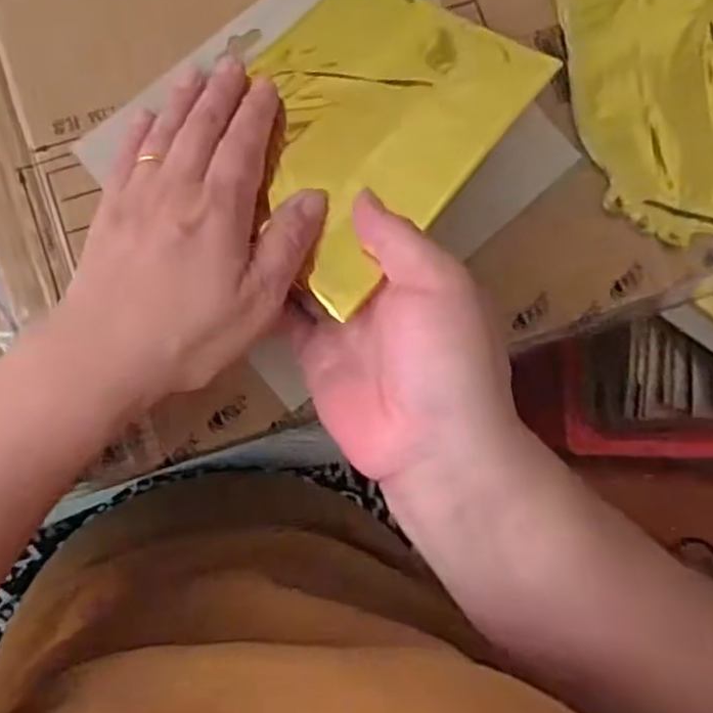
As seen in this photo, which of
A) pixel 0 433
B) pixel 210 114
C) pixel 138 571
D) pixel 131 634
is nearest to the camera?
pixel 0 433

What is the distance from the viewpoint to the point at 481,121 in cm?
29.3

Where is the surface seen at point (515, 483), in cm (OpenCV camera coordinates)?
(5.1, 4.1, 25.5)

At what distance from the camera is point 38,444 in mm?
242

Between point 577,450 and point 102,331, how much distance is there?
0.489 meters

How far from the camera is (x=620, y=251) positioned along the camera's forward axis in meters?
0.371

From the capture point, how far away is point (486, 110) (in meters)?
0.293

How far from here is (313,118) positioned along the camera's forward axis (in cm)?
30.6

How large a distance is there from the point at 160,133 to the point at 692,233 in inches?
10.50

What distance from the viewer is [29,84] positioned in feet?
0.995

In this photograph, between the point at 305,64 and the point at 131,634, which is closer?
the point at 305,64

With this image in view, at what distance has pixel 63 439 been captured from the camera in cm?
24.4

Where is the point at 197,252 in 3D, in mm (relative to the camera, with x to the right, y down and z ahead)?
(-61, -40, 257)

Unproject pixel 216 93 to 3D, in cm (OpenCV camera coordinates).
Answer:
(-6.4, -12.1, 30.3)

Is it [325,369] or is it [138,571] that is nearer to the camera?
[325,369]

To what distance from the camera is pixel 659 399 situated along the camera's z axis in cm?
72.7

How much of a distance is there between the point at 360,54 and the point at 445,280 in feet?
0.409

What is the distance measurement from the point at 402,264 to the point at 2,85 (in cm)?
21.3

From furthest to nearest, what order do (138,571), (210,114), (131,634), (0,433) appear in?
1. (138,571)
2. (131,634)
3. (210,114)
4. (0,433)

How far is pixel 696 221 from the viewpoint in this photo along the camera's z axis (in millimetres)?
381

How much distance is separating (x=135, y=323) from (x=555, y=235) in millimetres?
216

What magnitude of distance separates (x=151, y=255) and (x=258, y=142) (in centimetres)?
7.2

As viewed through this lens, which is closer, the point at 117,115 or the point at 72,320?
the point at 72,320
